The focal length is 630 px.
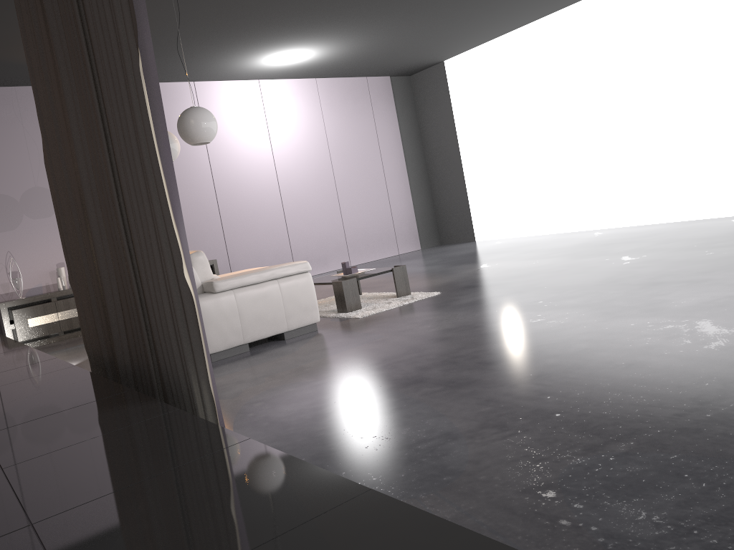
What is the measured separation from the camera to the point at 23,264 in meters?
7.37

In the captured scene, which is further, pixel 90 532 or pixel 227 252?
pixel 227 252

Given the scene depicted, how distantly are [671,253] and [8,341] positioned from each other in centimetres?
549

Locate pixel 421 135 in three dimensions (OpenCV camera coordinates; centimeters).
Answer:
(96, -189, 1110)

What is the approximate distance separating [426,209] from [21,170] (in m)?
6.27

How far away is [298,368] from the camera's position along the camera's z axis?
362 cm

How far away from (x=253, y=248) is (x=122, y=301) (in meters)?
6.21

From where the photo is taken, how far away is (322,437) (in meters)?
2.39

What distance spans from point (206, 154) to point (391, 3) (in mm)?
3367

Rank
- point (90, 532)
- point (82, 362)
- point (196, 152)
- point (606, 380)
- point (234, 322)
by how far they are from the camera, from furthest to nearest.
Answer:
point (196, 152) > point (82, 362) > point (234, 322) > point (606, 380) > point (90, 532)

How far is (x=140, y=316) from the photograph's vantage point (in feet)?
8.86

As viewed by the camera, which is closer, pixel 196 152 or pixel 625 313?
pixel 625 313

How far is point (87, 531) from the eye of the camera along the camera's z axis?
1.22m

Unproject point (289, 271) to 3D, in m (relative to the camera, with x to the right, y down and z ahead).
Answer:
(-0.56, 0.20, 4.61)

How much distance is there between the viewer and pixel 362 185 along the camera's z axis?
33.7 ft

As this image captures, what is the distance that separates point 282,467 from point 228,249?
7714 mm

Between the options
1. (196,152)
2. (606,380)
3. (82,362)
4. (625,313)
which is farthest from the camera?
(196,152)

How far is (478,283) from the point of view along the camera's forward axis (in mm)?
5618

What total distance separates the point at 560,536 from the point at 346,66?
8.77 m

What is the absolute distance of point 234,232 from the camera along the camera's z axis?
29.3 ft

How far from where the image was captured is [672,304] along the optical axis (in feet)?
11.4

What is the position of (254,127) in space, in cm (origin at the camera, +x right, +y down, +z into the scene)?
(-163, -168, 922)

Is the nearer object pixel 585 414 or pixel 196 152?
pixel 585 414
